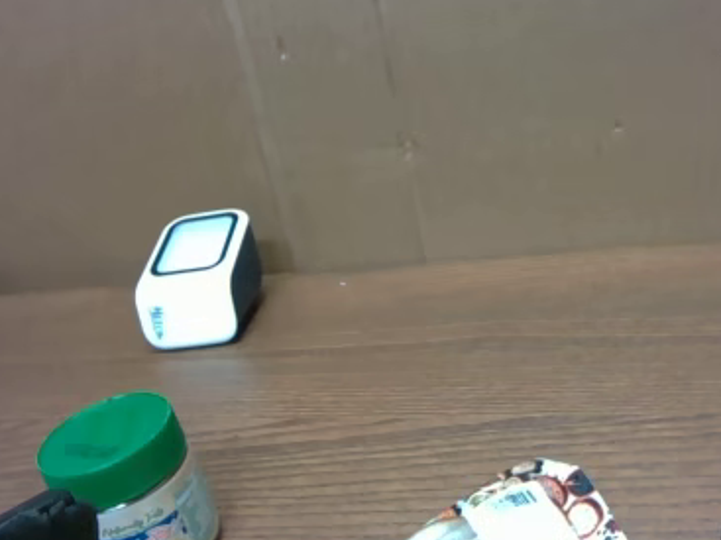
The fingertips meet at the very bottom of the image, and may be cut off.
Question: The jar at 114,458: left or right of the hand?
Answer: Left.

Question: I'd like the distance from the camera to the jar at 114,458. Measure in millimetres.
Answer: Approx. 296 mm.

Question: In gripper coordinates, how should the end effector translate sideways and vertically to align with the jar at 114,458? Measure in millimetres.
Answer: 144 mm to the left, then 122 mm down.

